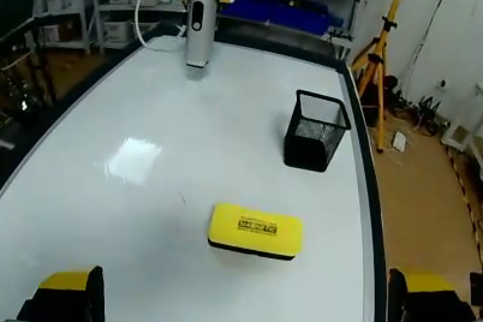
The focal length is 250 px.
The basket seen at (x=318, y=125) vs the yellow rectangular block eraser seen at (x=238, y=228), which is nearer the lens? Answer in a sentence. Between the basket seen at (x=318, y=125) and the yellow rectangular block eraser seen at (x=238, y=228), the one that comes first in depth is the yellow rectangular block eraser.
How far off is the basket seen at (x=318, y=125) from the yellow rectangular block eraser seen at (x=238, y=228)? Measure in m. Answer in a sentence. A straight line from the yellow rectangular block eraser seen at (x=238, y=228) to the basket seen at (x=318, y=125) would be 0.171 m long.
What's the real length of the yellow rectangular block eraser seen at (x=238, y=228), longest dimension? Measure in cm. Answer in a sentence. Taking its longest dimension, the yellow rectangular block eraser seen at (x=238, y=228) measures about 11.0 cm.
